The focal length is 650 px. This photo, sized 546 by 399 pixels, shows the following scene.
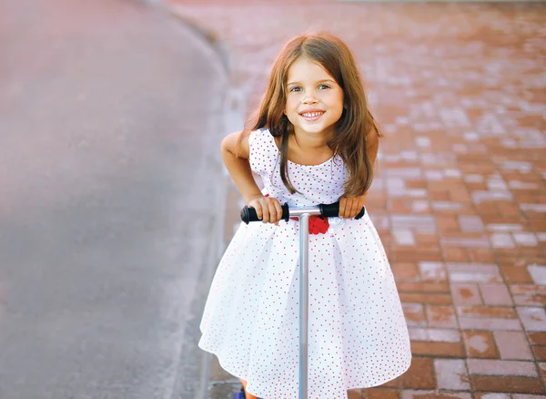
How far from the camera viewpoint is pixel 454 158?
4559 millimetres

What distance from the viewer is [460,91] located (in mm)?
5789

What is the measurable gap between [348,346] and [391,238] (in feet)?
5.02

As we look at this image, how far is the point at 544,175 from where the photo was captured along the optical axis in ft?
14.0

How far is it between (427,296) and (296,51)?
1727mm

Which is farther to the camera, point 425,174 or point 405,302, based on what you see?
point 425,174

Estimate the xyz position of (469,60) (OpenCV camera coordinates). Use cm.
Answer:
(198, -140, 660)

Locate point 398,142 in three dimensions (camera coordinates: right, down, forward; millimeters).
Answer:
(924, -420, 4836)

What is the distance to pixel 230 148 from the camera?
7.09 ft

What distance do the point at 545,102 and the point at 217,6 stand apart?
4958 mm

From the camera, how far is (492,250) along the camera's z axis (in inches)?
139

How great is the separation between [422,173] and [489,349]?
1.74 m

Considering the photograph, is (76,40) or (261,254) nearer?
(261,254)

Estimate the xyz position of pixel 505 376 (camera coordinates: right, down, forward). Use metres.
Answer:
(0.95, 0.72, 2.68)

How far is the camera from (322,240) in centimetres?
208

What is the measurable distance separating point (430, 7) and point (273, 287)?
7.46 m

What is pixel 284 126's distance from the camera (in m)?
2.04

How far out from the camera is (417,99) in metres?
5.63

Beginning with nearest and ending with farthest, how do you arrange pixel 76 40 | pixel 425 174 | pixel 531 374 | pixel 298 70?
pixel 298 70, pixel 531 374, pixel 425 174, pixel 76 40

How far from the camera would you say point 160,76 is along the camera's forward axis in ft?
20.9

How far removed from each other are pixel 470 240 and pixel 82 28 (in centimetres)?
564

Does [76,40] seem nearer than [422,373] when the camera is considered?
No

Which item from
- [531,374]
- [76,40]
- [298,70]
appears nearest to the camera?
[298,70]
